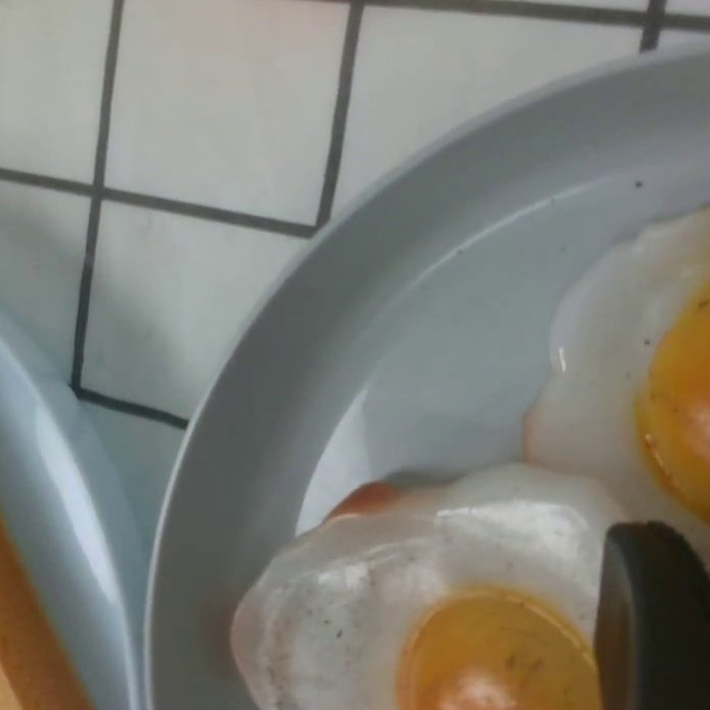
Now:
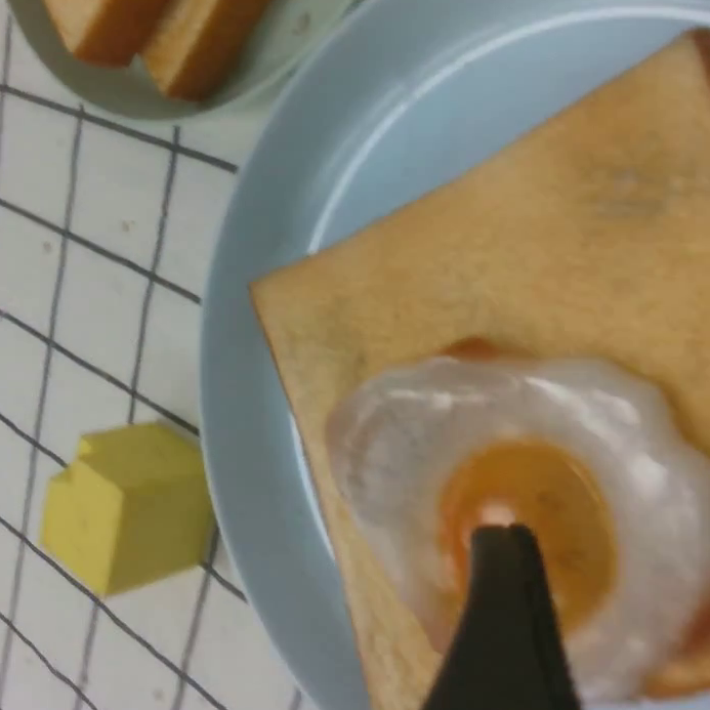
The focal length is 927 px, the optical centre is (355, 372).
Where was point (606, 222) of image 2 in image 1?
out of view
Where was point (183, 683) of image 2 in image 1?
out of view
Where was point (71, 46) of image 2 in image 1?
out of view
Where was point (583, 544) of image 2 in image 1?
out of view
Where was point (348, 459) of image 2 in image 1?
out of view
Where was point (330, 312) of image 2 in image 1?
out of view
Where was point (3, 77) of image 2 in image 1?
out of view
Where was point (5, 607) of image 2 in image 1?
out of view
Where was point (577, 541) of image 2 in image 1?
out of view
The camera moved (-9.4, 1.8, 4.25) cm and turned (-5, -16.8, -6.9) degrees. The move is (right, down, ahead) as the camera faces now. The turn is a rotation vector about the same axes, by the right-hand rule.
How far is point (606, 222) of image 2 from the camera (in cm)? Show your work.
In image 1: out of view, so can't triangulate
Estimated depth: about 16.5 cm
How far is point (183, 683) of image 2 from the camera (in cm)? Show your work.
In image 1: out of view, so can't triangulate
Estimated depth: about 29.6 cm
